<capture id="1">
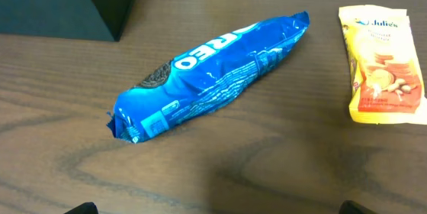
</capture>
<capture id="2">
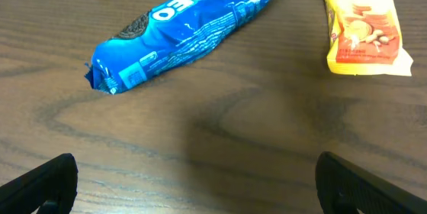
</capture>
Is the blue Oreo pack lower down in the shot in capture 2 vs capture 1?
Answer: no
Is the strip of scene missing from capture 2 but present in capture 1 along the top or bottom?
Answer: top
